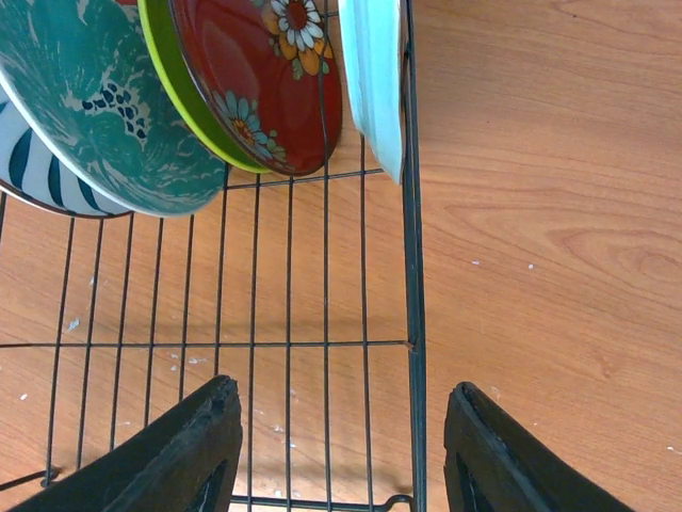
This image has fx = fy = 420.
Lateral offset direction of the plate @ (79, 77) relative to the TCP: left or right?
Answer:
Relative to my fingers, the plate @ (79, 77) is on my left.
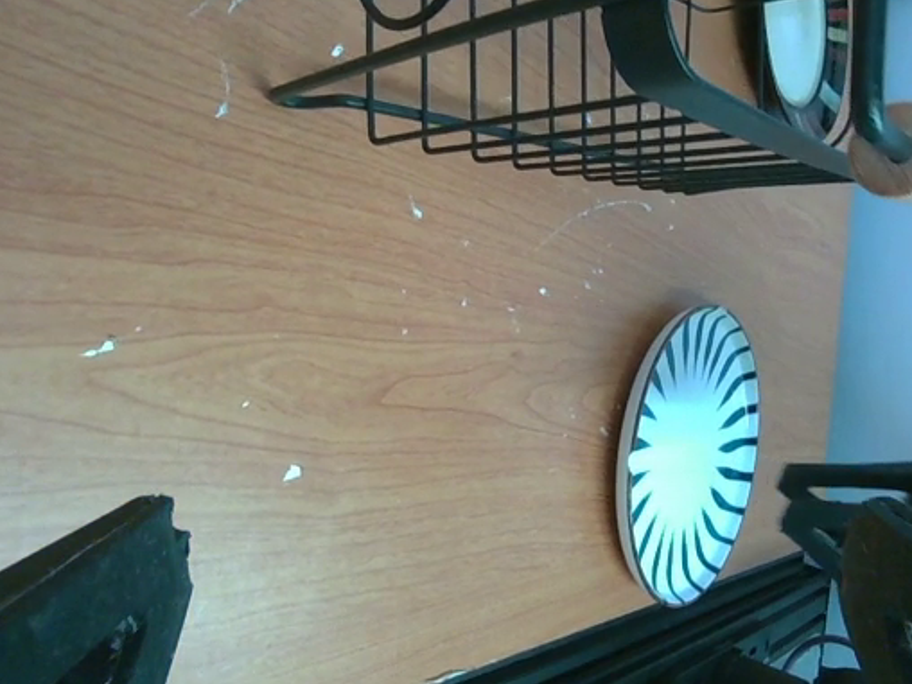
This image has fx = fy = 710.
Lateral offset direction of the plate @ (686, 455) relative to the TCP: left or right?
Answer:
Relative to my fingers, the plate @ (686, 455) is on my right.
